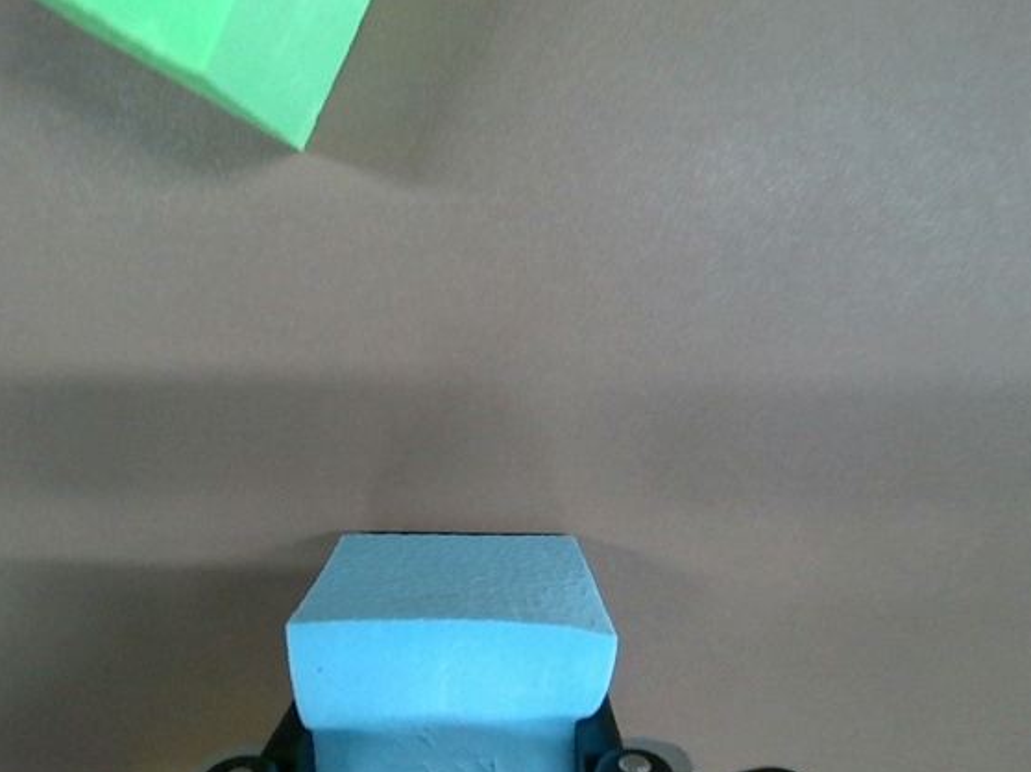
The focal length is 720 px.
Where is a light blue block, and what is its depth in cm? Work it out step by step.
Pixel: (449, 656)
Edges: (300, 709), (595, 709)
Size in pixels = 595 - 300 = 295 px
Physical size: about 5.3 cm
Depth = focal length * physical size / size in pixels = 720 * 5.3 / 295 = 12.9 cm
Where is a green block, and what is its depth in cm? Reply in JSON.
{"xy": [265, 56], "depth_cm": 12.5}
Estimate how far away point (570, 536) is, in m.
0.19
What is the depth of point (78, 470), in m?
0.18
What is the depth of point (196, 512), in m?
0.19
